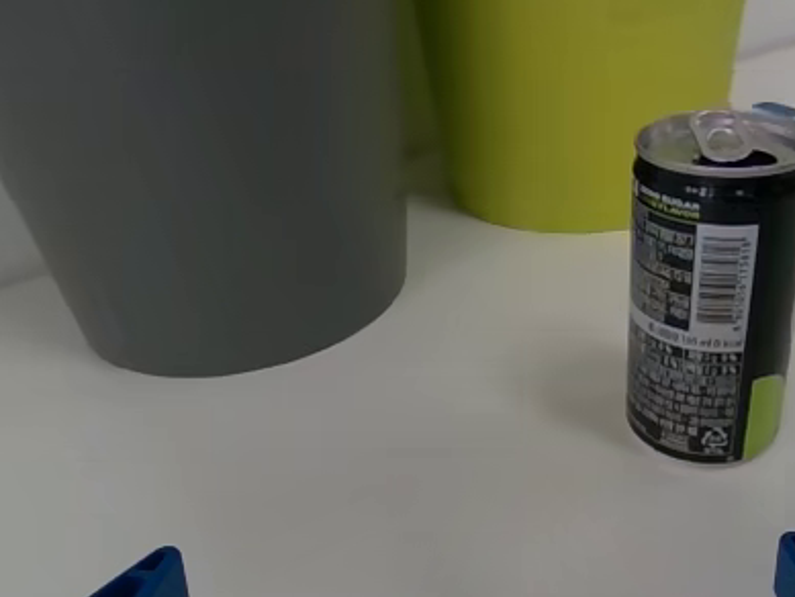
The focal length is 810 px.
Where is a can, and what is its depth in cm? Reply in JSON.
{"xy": [720, 223], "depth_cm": 21.6}
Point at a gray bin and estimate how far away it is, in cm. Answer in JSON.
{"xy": [199, 82], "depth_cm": 26.8}
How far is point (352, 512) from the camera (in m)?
0.259
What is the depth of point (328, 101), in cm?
29.9
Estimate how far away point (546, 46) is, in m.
0.364
